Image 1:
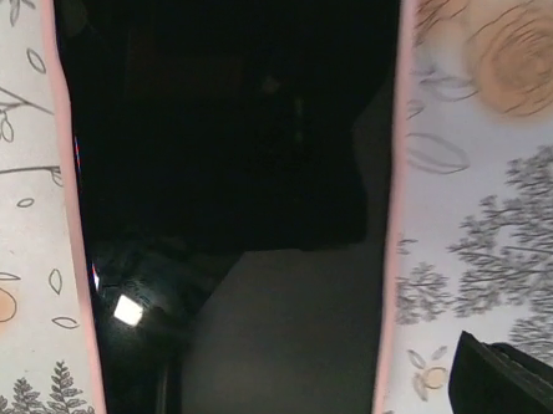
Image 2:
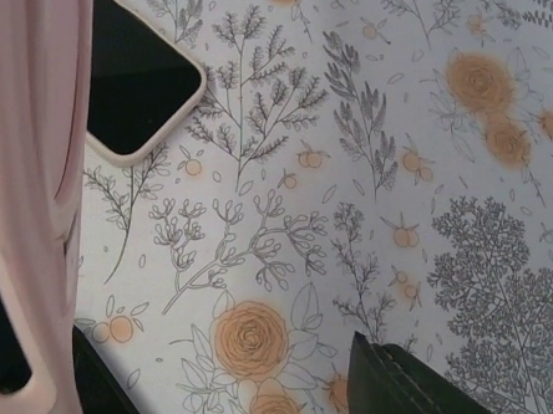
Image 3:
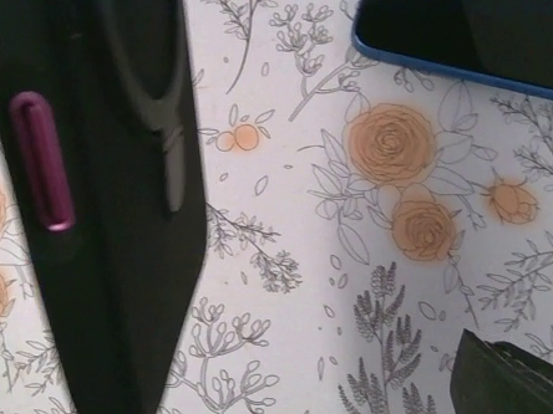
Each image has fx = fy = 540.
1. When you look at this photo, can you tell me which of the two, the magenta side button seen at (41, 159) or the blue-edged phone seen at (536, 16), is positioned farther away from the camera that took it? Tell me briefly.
I'd go with the blue-edged phone.
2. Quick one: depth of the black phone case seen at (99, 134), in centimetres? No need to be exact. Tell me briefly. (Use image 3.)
7 cm from the camera.
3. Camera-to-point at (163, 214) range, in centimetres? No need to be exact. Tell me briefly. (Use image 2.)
Roughly 28 cm.
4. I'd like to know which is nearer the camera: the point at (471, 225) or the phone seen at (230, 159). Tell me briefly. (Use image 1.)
Should be the phone seen at (230, 159).
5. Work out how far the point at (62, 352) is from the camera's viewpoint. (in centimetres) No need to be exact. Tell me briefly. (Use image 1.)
The camera is 14 cm from the point at (62, 352).
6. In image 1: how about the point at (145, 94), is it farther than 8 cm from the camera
Yes.
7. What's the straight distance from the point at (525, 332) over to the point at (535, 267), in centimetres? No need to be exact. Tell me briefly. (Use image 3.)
Estimated: 3 cm.
